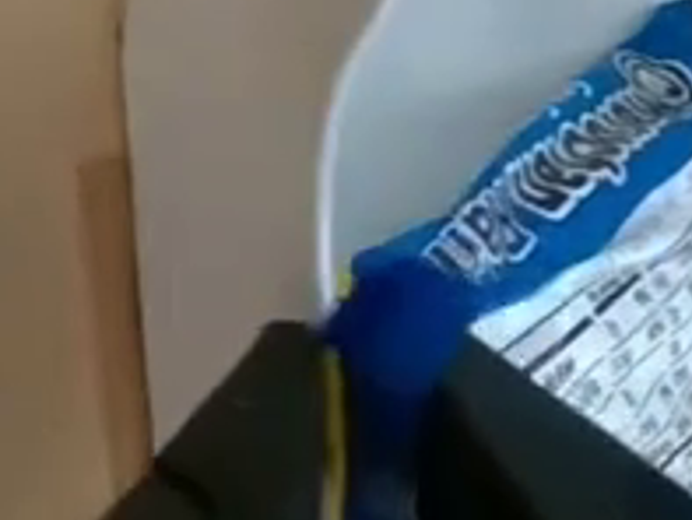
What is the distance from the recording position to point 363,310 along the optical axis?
103mm

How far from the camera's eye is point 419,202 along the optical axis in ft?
0.592

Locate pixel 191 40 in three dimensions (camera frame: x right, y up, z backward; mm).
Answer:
(-19, 27, -135)

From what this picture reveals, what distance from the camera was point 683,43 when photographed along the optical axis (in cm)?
19.1

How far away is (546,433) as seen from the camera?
0.274 feet

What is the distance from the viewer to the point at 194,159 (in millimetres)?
134

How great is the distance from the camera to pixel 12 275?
0.490 ft

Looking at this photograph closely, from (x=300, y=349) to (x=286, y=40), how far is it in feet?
0.105

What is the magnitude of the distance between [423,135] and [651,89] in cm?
3.7

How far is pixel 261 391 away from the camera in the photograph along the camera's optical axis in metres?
0.088

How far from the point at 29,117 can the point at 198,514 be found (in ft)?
0.305

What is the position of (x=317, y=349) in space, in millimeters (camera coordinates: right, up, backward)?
(-3, -8, -99)

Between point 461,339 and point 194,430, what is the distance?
30 millimetres

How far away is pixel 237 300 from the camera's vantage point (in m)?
0.123

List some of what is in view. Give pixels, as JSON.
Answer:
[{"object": "blue Maruchan packet", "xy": [623, 300]}]
